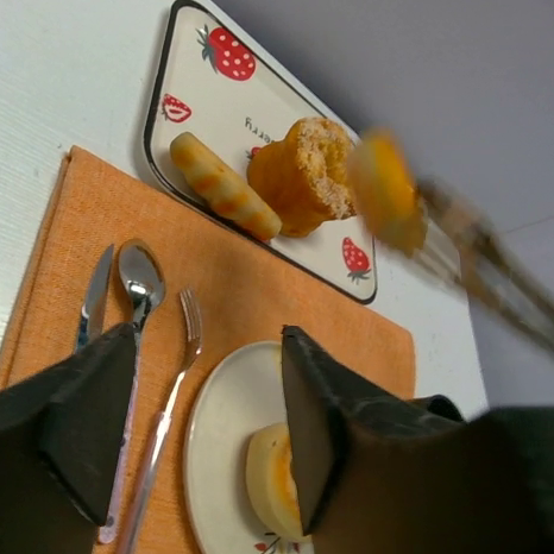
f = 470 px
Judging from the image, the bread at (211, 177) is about 5.1 in long.
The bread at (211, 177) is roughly 1.4 in across.
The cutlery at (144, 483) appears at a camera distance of 11.8 in.
